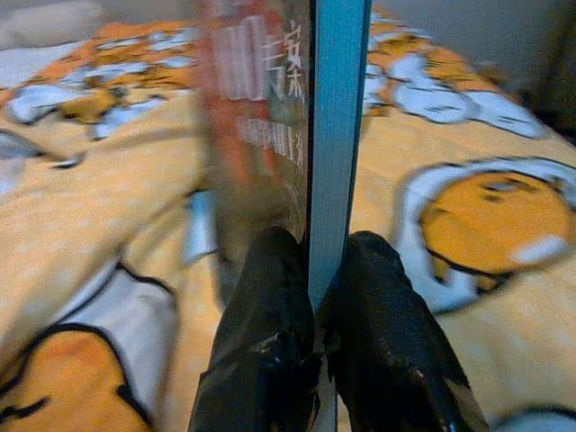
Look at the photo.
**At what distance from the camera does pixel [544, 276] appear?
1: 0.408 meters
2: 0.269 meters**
2

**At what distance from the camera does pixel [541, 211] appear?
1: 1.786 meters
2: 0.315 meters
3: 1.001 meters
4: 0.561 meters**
2

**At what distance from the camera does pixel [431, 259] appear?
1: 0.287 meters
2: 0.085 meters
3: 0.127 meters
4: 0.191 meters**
1

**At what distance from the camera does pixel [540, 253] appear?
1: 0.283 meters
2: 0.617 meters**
1

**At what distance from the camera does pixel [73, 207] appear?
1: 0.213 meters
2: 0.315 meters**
2

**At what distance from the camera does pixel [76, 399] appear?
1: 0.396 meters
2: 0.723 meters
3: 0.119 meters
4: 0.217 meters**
4

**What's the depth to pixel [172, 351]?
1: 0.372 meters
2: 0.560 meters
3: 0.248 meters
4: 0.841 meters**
3

